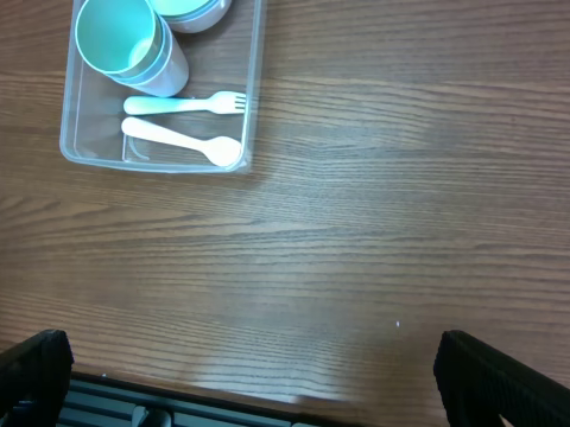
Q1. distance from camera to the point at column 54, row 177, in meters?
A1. 0.455

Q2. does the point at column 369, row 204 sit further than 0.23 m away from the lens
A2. Yes

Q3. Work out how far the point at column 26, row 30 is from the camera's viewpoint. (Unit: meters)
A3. 0.466

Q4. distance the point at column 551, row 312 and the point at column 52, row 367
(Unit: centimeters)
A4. 44.8

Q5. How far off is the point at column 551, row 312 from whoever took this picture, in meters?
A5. 0.399

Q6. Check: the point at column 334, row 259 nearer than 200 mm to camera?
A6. No

